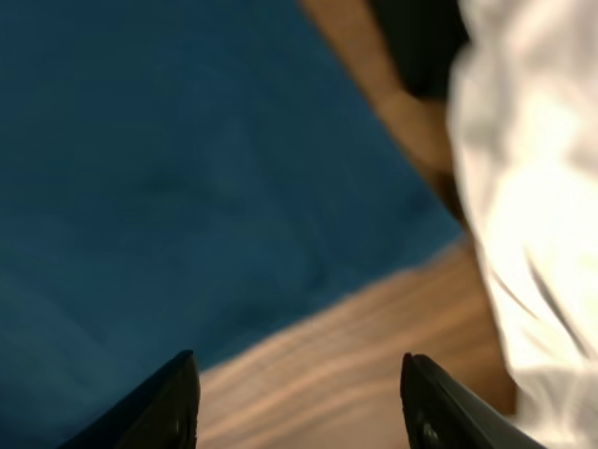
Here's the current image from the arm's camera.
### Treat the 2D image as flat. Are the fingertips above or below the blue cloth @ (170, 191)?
In the 2D image, the fingertips are below the blue cloth @ (170, 191).

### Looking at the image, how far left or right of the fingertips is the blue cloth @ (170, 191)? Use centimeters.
Something like 6.9 cm to the left.

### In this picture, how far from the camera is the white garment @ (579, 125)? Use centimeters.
Maybe 15.9 cm.

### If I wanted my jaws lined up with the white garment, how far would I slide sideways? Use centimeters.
About 10.7 cm to the right, I think.

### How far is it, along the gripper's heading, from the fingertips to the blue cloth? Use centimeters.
Something like 11.5 cm.

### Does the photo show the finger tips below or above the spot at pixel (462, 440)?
The finger tips appear above the spot at pixel (462, 440) in the photo.

